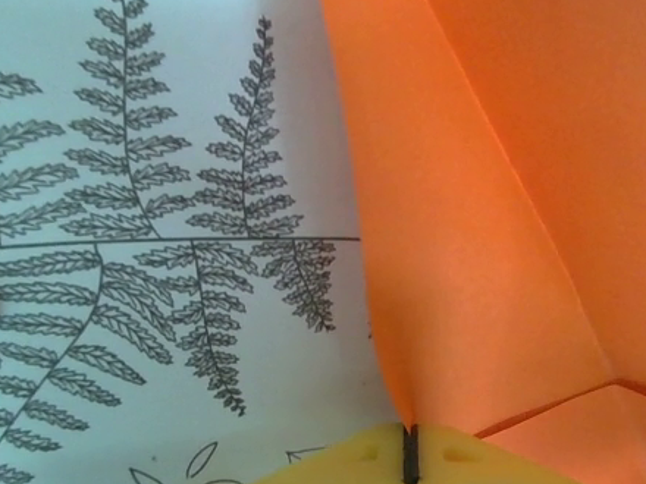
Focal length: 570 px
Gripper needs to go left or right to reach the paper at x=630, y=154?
right

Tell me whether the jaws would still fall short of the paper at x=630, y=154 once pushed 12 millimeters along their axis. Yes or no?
yes

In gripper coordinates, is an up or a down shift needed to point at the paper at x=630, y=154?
up

